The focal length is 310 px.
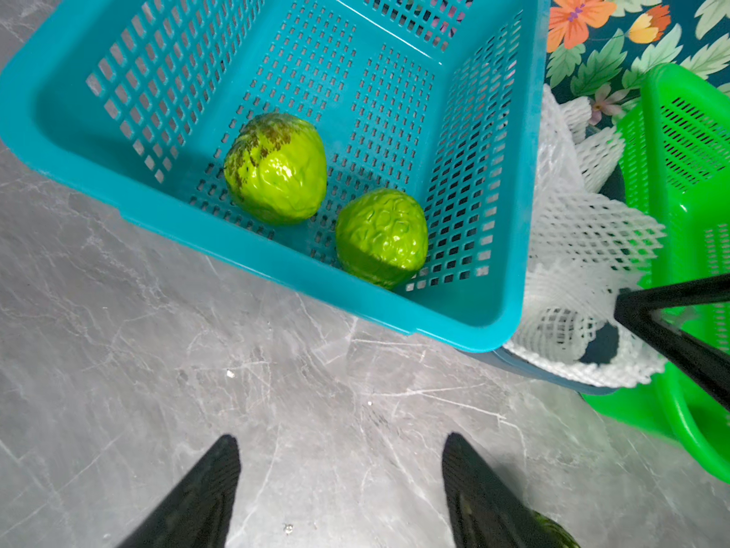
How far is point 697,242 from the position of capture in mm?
453

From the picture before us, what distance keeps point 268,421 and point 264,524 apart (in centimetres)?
5.9

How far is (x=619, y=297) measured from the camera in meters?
0.18

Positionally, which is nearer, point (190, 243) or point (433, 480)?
point (190, 243)

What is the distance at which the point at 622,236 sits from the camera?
0.844ft

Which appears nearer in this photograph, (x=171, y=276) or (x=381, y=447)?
(x=171, y=276)

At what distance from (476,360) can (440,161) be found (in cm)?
17.8

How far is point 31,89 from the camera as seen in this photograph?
0.12m

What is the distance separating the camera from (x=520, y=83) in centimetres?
23.8

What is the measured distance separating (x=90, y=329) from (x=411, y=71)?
368 millimetres

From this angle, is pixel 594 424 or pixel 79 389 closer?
pixel 79 389

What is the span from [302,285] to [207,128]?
0.617 feet

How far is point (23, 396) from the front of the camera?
0.17 metres

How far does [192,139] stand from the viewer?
233mm

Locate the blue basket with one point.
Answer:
(65, 138)

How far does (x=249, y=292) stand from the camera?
230 mm

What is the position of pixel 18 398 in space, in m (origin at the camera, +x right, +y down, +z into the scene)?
(-0.206, 0.070, 0.168)

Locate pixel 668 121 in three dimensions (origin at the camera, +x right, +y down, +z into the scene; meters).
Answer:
(0.362, -0.171, 0.390)
